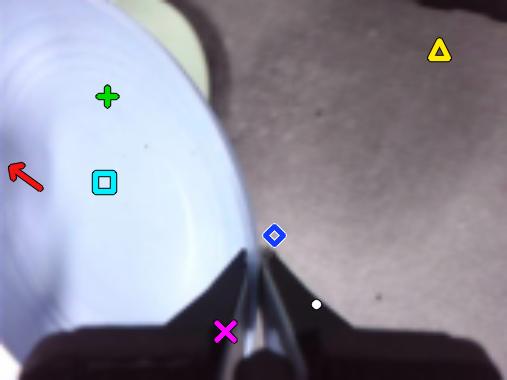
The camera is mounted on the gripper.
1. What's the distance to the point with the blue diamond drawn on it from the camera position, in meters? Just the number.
0.344
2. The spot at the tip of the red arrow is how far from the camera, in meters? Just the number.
0.200
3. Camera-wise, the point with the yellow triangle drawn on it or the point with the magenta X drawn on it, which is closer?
point with the magenta X drawn on it
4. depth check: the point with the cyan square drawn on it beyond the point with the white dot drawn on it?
yep
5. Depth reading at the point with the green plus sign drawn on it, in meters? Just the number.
0.162
